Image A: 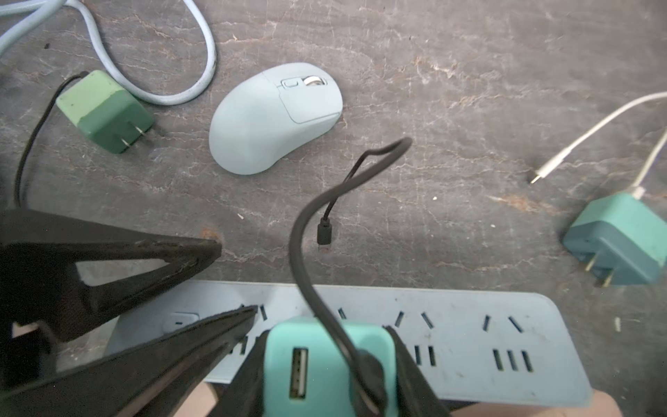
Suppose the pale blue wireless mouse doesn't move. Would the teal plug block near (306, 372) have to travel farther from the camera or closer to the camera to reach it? Farther.
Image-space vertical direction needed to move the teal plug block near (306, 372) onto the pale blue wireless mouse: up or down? Up.
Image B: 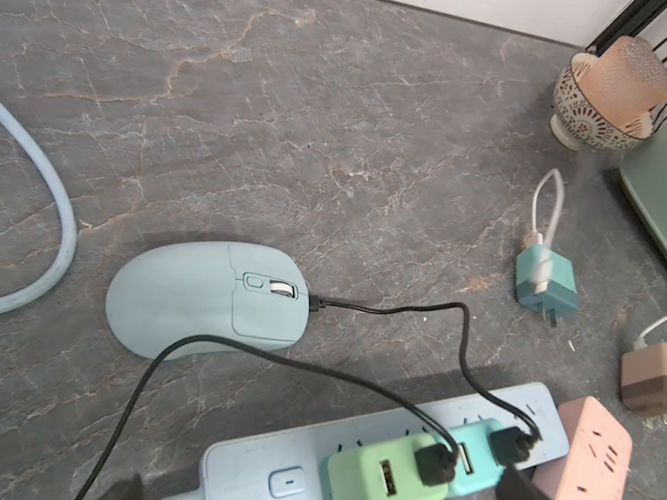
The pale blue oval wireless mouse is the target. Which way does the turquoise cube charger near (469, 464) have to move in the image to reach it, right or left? Left.
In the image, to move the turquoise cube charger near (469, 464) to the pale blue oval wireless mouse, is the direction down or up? Up.
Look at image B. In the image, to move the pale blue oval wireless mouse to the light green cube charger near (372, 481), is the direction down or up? Down.
